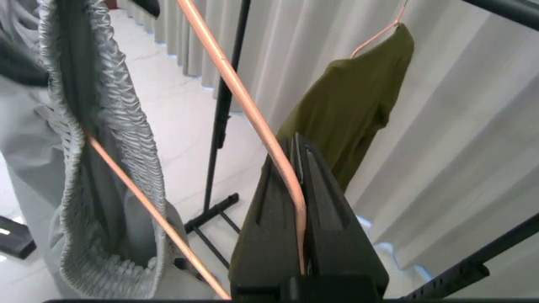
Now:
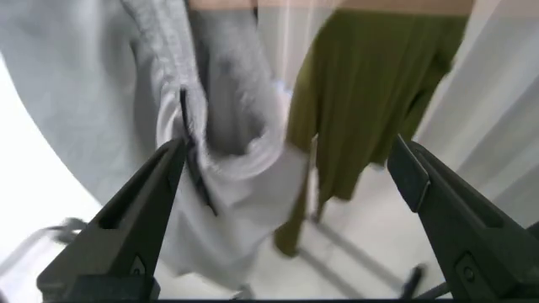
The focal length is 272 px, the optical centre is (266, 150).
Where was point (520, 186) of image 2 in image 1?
[441, 244]
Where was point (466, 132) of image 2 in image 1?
[404, 190]
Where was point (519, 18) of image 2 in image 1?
[450, 103]
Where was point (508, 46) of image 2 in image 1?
[441, 124]
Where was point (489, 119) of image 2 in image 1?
[423, 181]
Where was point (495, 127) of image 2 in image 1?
[426, 189]
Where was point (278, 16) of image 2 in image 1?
[259, 55]
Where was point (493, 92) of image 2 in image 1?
[427, 159]
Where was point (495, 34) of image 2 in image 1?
[433, 112]
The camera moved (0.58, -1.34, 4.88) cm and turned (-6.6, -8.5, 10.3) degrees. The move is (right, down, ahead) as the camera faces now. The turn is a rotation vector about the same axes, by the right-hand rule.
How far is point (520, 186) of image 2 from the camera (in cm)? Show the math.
Match in image 1: (441, 244)
Lens distortion: too large to triangulate
Estimated depth ≈ 101.9 cm
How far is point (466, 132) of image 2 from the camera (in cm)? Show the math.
Match in image 1: (404, 190)
Lens distortion: small
With the camera's turn undone = (404, 190) rotated by (6.6, 8.5, -10.3) degrees = (461, 129)
Disparity in x = 461 - 466 = -5 px, too small to triangulate
Estimated depth ≈ 106.0 cm
